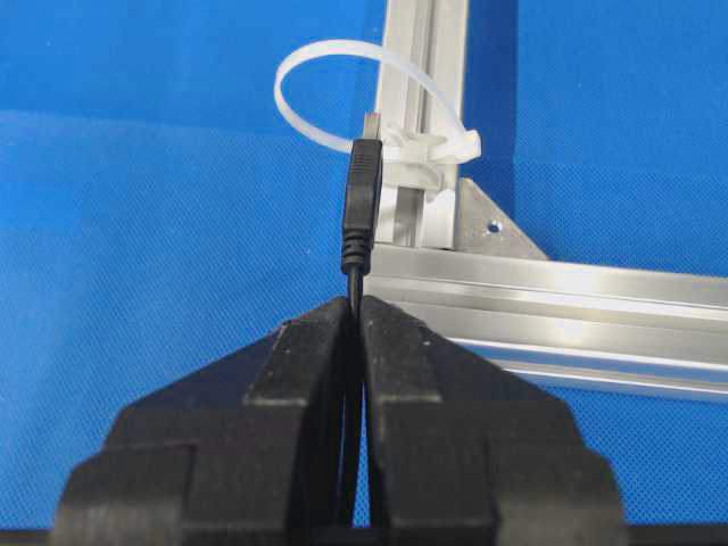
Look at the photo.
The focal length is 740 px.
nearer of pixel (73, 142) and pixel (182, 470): Pixel (182, 470)
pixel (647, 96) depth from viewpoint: 275 mm
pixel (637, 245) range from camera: 247 mm
